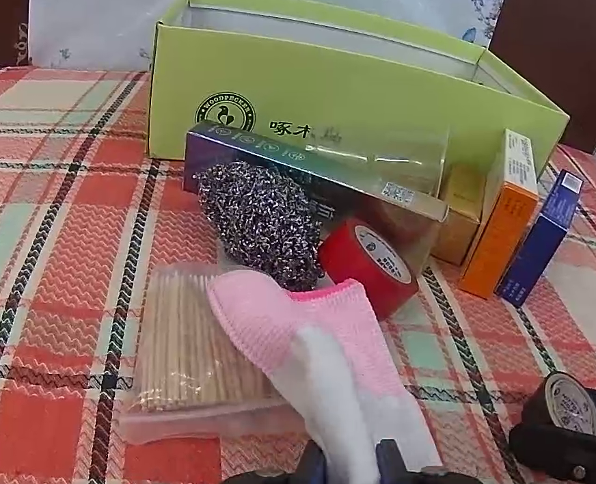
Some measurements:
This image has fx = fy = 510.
Query: Can you tell if the surface at column 109, row 148 is more than 580 mm away from the camera?
A. Yes
B. No
Result: B
Query: Guess how far the surface at column 196, row 379 is from the lens.
A. 168 mm
B. 348 mm
Result: A
Query: Give the depth of the surface at column 98, row 182 relative to the camera.
A. 149 mm
B. 284 mm
Result: B
Query: If I'm looking through this camera, how far away is the surface at column 191, row 33?
A. 267 mm
B. 131 mm
Result: A
